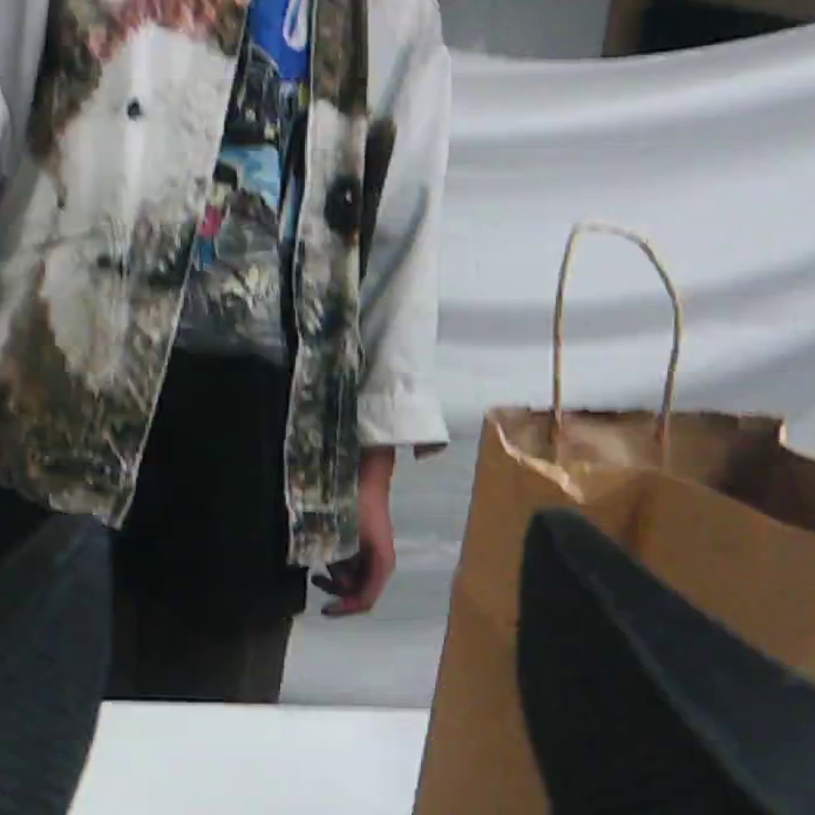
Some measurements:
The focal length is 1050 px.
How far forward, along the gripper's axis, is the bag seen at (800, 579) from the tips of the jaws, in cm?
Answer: Looks like 18.7 centimeters.
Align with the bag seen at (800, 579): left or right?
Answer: Looks like right.
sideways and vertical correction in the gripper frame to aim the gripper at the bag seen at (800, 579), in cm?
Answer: It's 15.8 centimeters to the right and 12.2 centimeters down in the gripper's frame.
